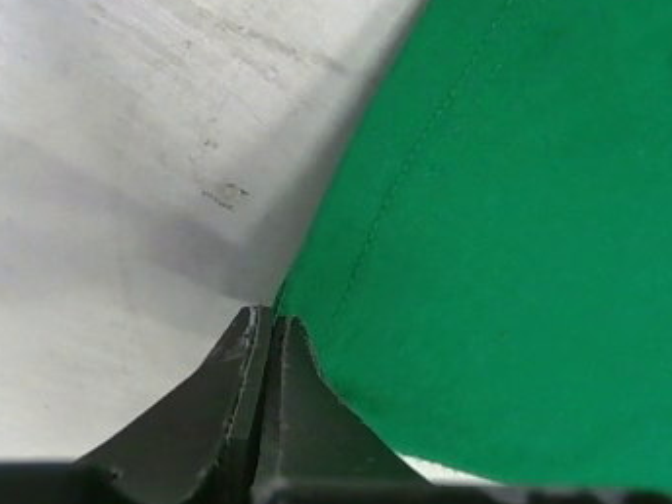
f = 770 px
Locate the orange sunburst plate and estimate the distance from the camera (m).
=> Not found
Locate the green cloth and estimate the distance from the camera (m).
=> <653, 159>, 0.189 m
